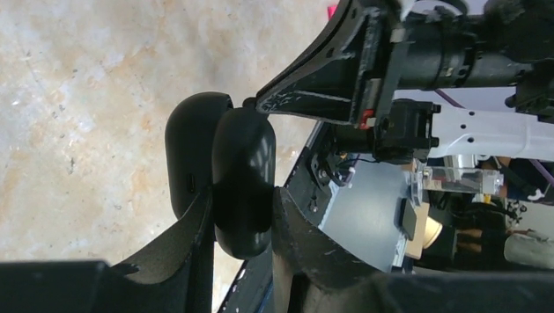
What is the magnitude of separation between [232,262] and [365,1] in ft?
0.963

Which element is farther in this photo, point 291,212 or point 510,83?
point 510,83

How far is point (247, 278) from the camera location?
0.442 meters

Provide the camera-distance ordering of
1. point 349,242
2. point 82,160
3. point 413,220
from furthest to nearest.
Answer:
1. point 413,220
2. point 349,242
3. point 82,160

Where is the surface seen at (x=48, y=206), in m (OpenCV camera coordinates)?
(-0.154, 0.034, 0.244)

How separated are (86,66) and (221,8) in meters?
0.171

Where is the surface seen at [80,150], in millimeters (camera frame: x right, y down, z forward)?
(-141, -4, 262)

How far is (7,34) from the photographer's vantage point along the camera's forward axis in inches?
8.52

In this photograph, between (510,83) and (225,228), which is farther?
(510,83)

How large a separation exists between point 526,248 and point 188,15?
4442mm

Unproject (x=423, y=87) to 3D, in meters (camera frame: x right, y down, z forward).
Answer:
(0.113, -0.054, 0.304)

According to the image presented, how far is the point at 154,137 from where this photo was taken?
0.319 metres

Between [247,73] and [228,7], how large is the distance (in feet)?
0.243

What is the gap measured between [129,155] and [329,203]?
0.391 meters

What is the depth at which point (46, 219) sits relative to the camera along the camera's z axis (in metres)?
0.243

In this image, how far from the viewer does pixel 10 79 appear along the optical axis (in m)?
0.219

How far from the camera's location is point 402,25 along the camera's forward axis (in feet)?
0.836

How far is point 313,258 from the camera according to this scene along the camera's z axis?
8.5cm

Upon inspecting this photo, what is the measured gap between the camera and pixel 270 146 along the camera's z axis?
0.135m

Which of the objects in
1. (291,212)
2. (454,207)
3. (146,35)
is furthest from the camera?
(454,207)

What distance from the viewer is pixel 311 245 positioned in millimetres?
92

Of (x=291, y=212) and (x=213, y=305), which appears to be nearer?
(x=291, y=212)

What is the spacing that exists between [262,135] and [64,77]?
19.0cm
